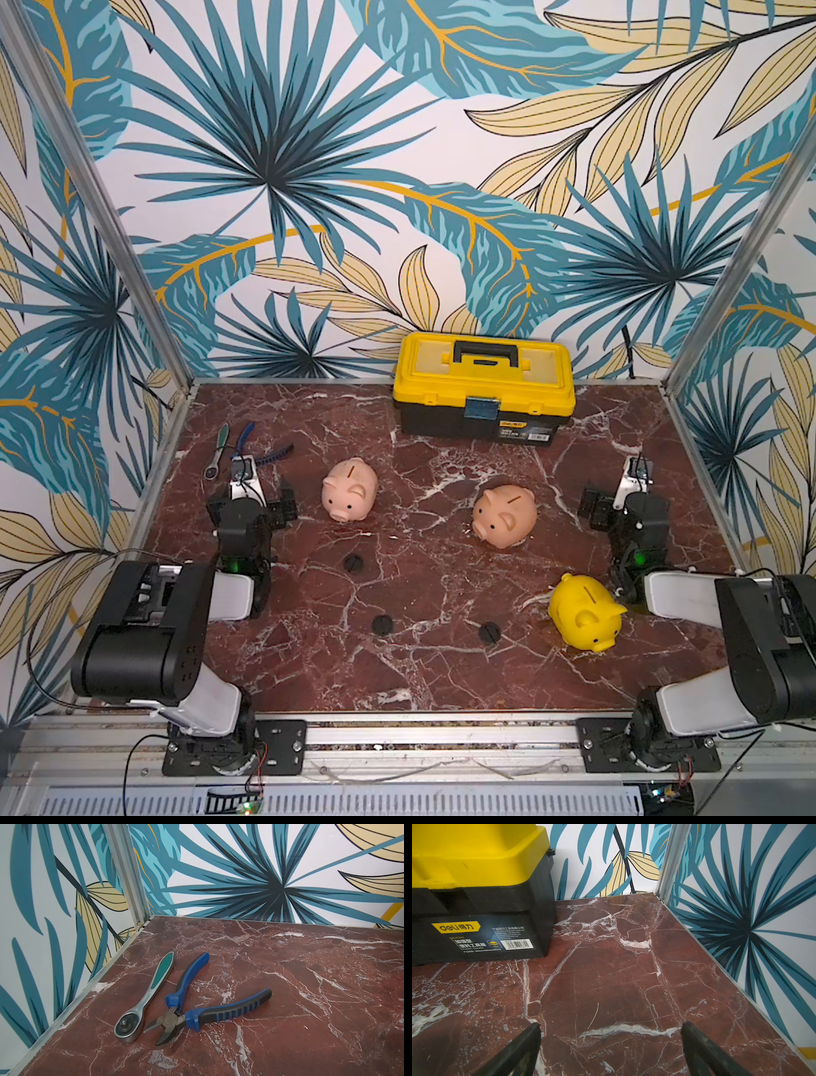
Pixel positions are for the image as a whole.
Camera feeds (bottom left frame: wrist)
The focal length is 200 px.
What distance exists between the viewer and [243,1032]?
0.727 feet

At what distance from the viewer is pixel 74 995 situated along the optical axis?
0.36m

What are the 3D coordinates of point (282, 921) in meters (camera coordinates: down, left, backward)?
(-0.056, -0.176, -0.438)

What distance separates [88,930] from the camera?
1.264 feet

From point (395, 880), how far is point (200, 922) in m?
0.36

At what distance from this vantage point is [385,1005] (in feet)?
0.75

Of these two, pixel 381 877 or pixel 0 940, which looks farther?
pixel 381 877

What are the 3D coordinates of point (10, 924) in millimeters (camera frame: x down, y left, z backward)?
(-28, 233, -271)

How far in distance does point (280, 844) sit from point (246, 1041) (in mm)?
322

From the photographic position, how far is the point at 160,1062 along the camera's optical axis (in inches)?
8.05

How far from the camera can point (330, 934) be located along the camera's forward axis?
354 mm

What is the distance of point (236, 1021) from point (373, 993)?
182mm

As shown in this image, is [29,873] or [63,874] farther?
[63,874]

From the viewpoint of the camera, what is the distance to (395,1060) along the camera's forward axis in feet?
0.59

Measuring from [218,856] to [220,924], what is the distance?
12.1cm

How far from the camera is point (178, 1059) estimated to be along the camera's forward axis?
0.20m

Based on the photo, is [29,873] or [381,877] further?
[381,877]
